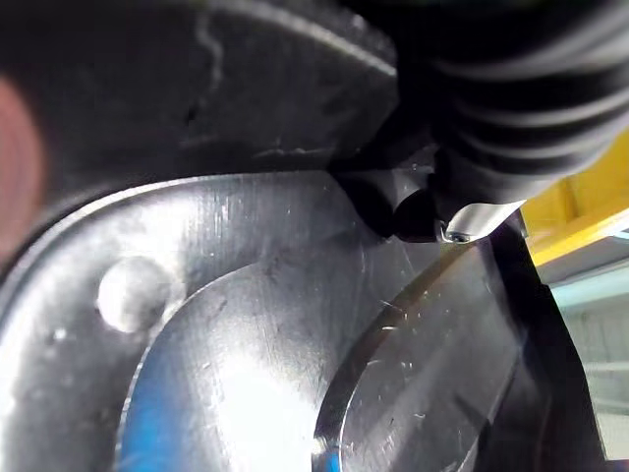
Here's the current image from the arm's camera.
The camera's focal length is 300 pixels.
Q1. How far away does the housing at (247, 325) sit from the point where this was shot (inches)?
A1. 3.2 in.

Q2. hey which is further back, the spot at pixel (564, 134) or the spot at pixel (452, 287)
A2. The spot at pixel (452, 287).

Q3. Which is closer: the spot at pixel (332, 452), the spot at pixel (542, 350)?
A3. The spot at pixel (332, 452).

